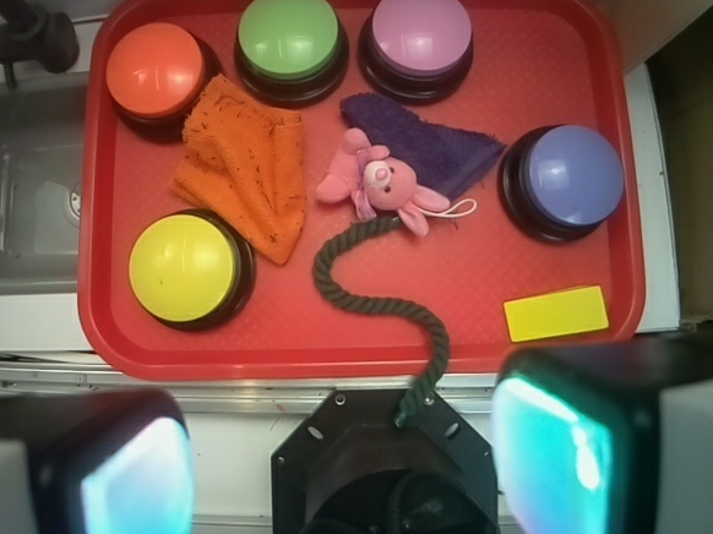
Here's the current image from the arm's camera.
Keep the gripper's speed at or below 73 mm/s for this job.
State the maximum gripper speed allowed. 73 mm/s
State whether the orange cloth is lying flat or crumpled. Crumpled and partly folded
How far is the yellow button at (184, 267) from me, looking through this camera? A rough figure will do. Maybe 0.26 m.
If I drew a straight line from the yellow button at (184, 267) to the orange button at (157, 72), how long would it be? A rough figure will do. ~0.14 m
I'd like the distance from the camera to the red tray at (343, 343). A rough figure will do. About 0.29 m from the camera.
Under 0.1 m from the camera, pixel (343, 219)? No.
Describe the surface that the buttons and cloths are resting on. They are on a red tray with rounded corners and a raised rim.
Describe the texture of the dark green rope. Twisted strands
